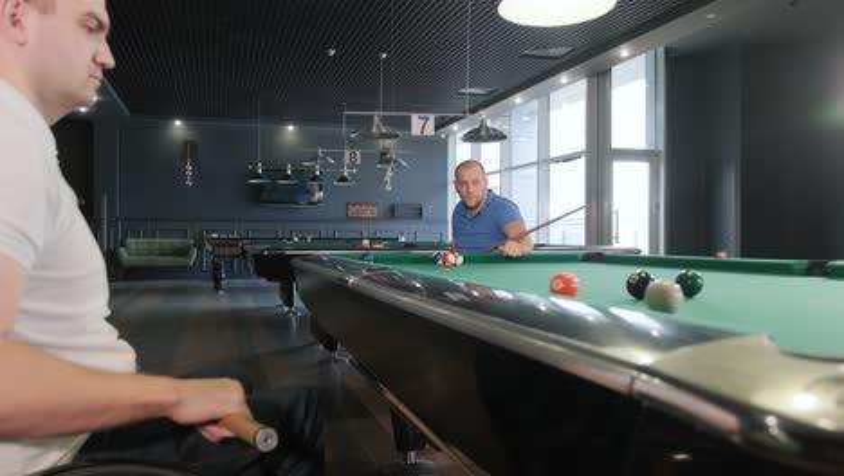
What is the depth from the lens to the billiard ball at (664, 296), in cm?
151.2
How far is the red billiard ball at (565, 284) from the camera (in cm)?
189.5
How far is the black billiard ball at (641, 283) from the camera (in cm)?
178.4
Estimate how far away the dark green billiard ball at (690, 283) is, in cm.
182.9
